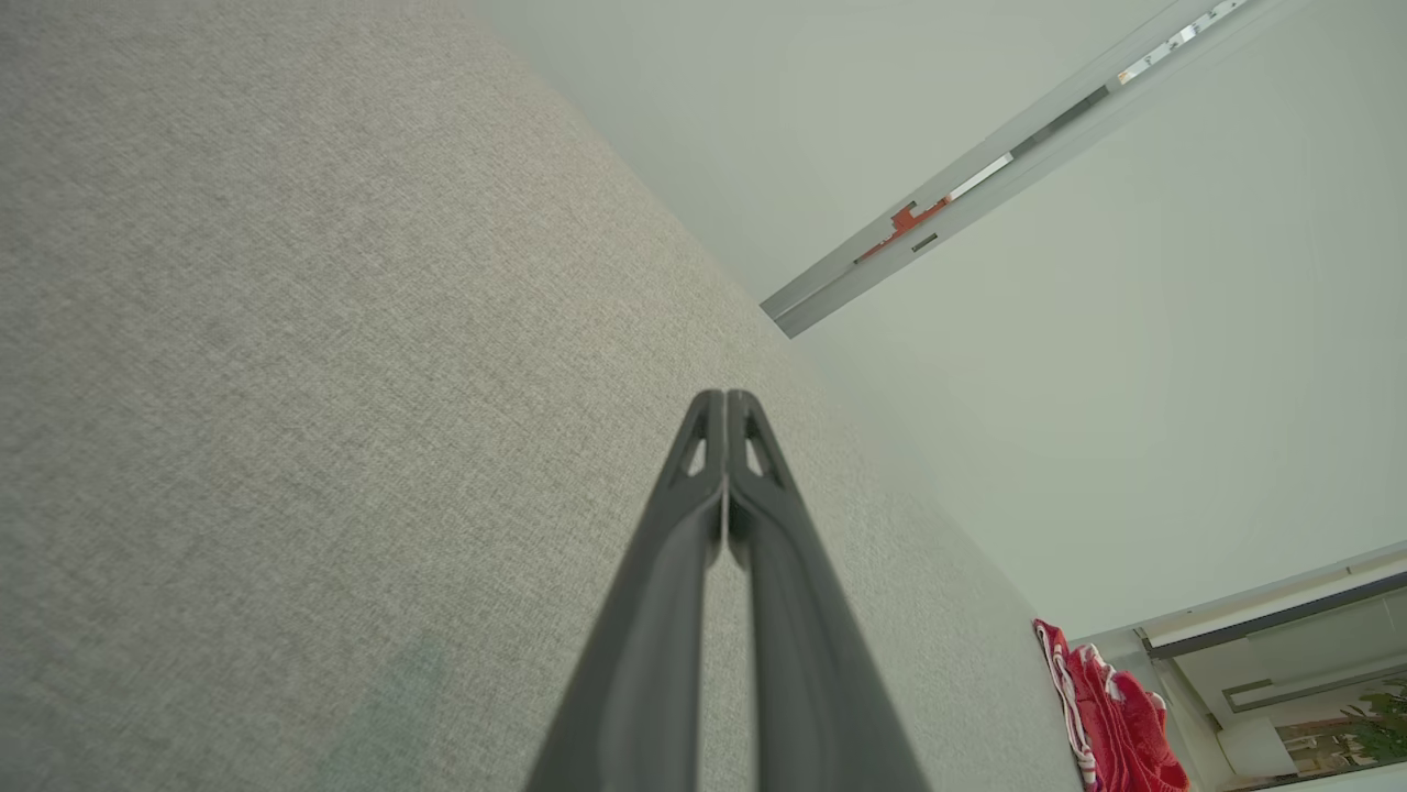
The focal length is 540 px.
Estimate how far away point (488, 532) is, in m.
0.185
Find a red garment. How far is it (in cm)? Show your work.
Pixel: (1116, 713)
Edge pixels: (1067, 720), (1151, 693)
Size in pixels = sqrt((1151 - 1067)^2 + (720 - 693)^2) = 88 px
Real size ≈ 8.3 cm
Depth = focal length * real size / size in pixels = 540 * 8.3 / 88 = 50.9 cm
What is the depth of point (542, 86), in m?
0.395
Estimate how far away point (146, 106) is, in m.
0.171
